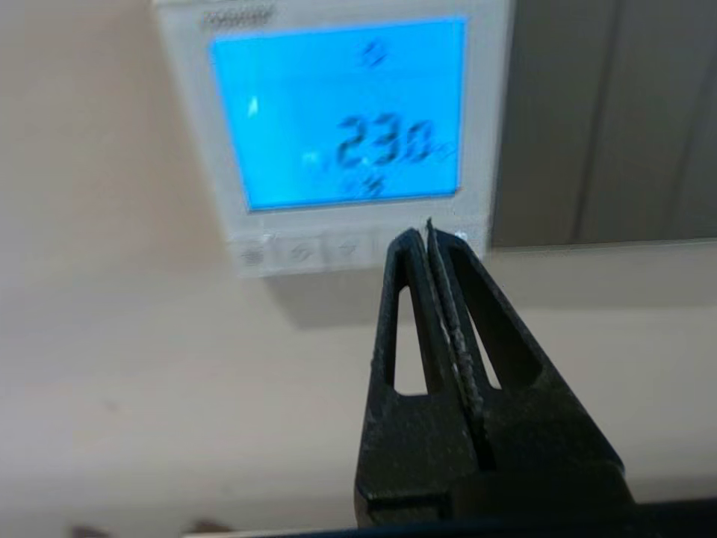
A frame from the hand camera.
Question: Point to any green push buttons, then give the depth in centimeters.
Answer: I can't spot any green push buttons.

Question: How far away from the viewer does the buttons at (299, 252) sit? (Unit: centimeters) Answer in a sentence.
Answer: The camera sees the buttons at (299, 252) at a depth of 15.8 cm.

